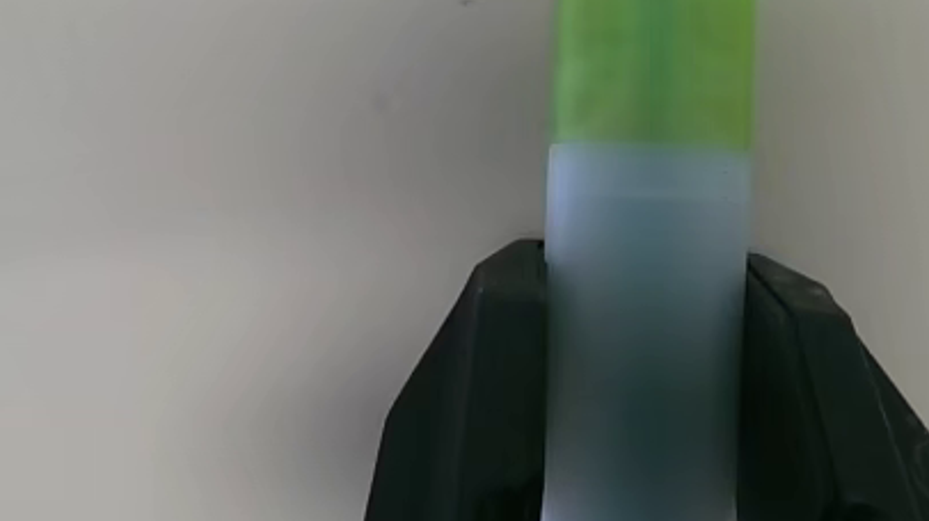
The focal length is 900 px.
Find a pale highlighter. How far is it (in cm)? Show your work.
Location: (646, 270)
Endpoints: (544, 248), (748, 256)
Span in pixels = sqrt((748 - 544)^2 + (256 - 248)^2) = 204 px
Real span: about 2.4 cm
Depth = focal length * real span / span in pixels = 900 * 2.4 / 204 = 10.6 cm
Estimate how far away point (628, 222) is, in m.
0.106
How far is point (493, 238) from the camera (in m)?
0.119
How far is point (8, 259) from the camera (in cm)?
12.3
